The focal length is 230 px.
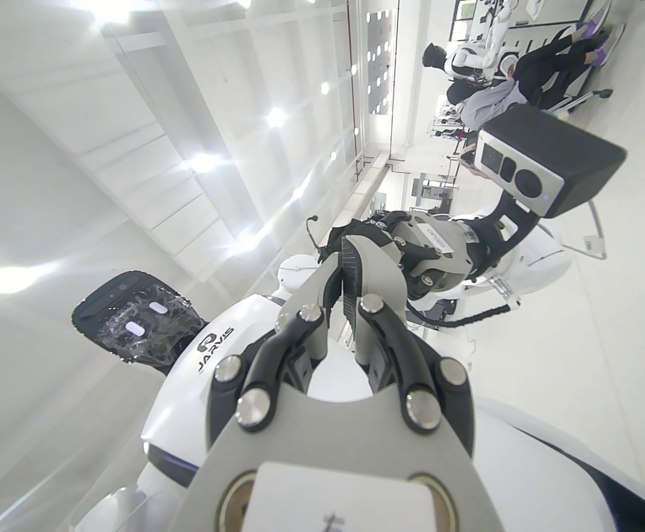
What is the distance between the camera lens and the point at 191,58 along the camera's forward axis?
2706 millimetres

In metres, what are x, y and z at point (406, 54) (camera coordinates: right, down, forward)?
(1.554, -4.641, 5.361)

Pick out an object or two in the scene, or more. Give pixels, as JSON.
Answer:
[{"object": "zip tie", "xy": [312, 233]}]

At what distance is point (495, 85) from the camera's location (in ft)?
7.463

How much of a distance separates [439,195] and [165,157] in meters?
5.974

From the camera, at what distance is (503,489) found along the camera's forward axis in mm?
238

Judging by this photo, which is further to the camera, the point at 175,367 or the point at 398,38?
the point at 398,38

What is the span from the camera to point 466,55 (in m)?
2.132

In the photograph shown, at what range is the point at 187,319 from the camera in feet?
1.650

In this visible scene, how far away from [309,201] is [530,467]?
529.1 cm

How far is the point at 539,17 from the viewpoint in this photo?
2.208 meters

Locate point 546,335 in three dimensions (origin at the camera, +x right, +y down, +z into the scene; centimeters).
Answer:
(150.6, 63.5, 165.3)

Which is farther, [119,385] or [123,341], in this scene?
[119,385]

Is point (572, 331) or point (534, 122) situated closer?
point (534, 122)

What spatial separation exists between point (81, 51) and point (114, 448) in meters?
4.636

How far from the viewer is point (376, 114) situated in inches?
262.28

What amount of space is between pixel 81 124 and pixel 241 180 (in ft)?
5.663

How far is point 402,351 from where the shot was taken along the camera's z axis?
2.54 inches
